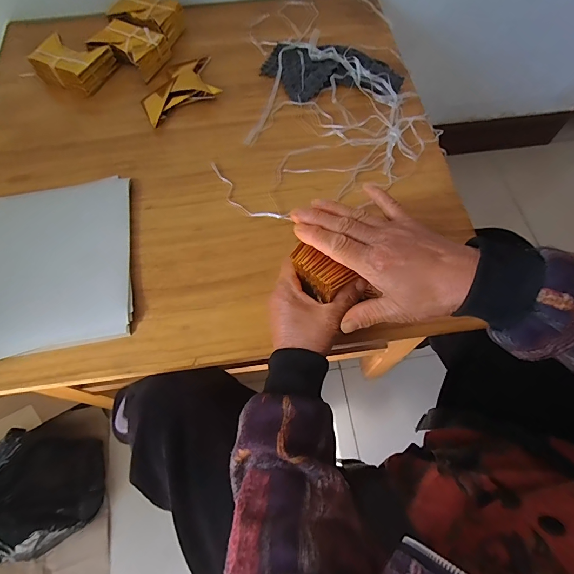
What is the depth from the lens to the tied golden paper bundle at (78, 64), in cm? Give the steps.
Opposite edges: (33, 50), (110, 75)
Actual span parallel to the image plane ≈ 12.7 cm
Apparent span = √((110 − 33)² + (75 − 50)²) = 81 px
Focal length ≈ 360 px
Distance from the camera = focal length × actual span ÷ apparent span = 360 × 12.7 ÷ 81 = 56.4 cm
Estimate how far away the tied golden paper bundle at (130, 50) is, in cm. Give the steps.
Opposite edges: (103, 28), (165, 64)
Actual span parallel to the image plane ≈ 11.4 cm
Apparent span = √((165 − 103)² + (64 − 28)²) = 72 px
Distance from the camera = focal length × actual span ÷ apparent span = 360 × 11.4 ÷ 72 = 57.0 cm
